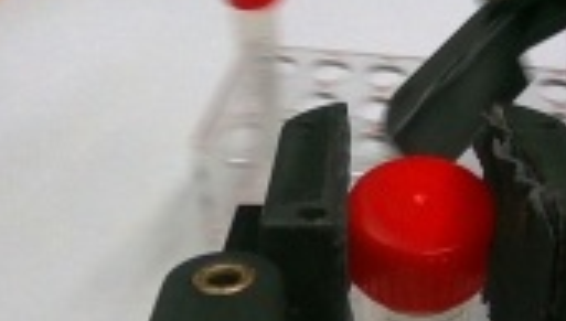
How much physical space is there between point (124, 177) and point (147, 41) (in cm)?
12.8

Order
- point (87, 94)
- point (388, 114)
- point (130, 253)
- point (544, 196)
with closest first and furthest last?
point (544, 196)
point (388, 114)
point (130, 253)
point (87, 94)

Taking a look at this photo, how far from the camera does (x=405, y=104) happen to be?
16.7 cm

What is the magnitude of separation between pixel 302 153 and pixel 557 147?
3.2cm

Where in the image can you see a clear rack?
(378, 84)

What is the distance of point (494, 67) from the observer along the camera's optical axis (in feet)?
0.557

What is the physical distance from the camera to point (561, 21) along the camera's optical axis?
0.170 metres

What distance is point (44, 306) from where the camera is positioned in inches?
12.46

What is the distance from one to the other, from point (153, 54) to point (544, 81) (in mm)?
253

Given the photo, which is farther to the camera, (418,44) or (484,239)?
(418,44)

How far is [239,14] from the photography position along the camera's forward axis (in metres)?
0.264

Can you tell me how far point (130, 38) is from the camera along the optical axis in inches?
18.64

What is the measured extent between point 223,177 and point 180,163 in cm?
10.6

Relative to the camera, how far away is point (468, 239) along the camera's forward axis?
85mm

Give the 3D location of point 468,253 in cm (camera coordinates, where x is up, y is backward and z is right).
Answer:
(-1.1, -8.6, 2.2)

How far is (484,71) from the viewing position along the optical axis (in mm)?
169

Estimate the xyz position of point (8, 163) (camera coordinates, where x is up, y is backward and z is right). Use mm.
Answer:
(-1, -388, -142)

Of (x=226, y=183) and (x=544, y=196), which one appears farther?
(x=226, y=183)
